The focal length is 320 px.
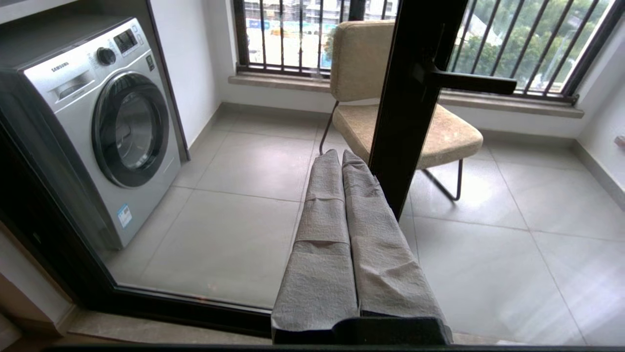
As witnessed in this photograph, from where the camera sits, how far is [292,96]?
7.022ft

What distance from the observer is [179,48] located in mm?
1645

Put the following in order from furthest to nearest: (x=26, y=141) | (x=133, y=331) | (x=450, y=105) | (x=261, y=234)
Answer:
(x=450, y=105)
(x=261, y=234)
(x=133, y=331)
(x=26, y=141)

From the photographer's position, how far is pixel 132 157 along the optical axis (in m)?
1.325

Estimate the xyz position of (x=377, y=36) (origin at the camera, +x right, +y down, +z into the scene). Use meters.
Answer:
(0.308, -0.718, 1.539)

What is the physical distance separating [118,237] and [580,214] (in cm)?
223.0

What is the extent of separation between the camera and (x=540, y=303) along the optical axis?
50.56 inches

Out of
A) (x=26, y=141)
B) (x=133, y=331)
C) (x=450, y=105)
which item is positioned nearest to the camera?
(x=26, y=141)

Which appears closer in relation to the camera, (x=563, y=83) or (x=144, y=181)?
(x=144, y=181)

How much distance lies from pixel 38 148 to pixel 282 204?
988 millimetres

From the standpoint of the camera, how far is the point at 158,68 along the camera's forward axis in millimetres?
1453

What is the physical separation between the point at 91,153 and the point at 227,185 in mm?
708

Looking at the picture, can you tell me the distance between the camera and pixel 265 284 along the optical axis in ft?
4.342

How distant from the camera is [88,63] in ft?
3.483

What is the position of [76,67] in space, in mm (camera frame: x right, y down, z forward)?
(-771, -384, 1025)

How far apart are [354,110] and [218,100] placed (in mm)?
1049

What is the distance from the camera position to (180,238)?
1.472 meters

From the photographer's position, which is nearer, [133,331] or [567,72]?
[133,331]

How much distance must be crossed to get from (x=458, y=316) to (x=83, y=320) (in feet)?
4.586

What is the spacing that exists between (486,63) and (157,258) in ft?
6.935

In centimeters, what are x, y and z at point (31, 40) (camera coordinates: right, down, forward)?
(-92.0, -47.3, 102.8)

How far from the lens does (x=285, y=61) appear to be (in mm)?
2128
